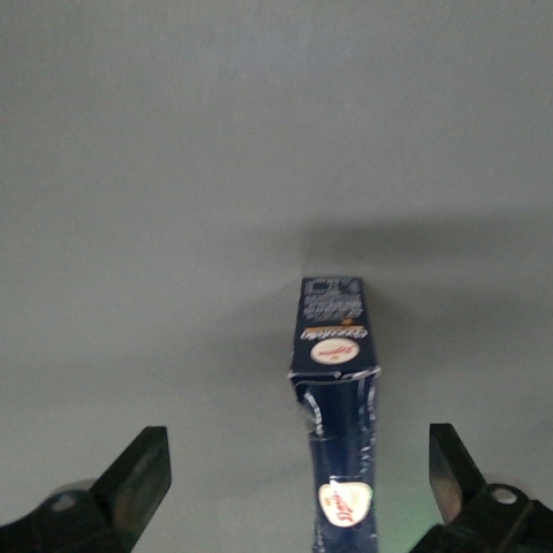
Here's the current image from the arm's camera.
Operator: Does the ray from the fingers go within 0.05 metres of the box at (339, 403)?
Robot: Yes
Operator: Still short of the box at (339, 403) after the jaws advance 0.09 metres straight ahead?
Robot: No
